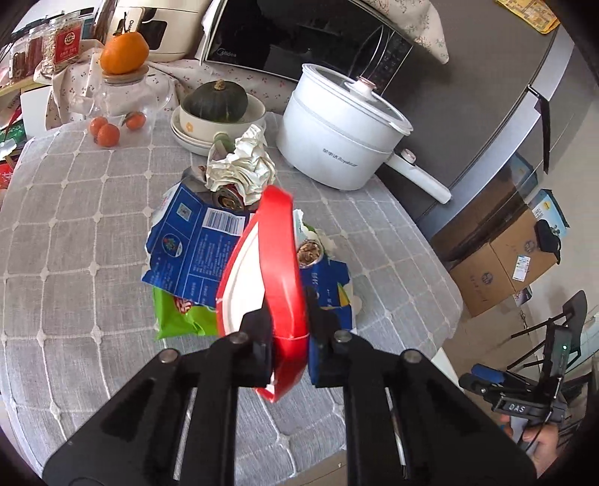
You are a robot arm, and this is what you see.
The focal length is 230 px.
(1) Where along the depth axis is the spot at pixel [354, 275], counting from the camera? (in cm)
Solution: ~31.7 centimeters
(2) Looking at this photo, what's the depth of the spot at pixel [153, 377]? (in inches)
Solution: ~2.1 inches
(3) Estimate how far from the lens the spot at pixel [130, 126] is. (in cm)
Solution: ~30.3 centimeters
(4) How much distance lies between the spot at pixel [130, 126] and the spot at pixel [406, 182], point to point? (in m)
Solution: ~0.728 meters
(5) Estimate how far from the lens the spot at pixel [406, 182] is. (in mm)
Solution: ~636 millimeters
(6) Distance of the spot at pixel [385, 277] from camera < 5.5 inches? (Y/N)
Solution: N
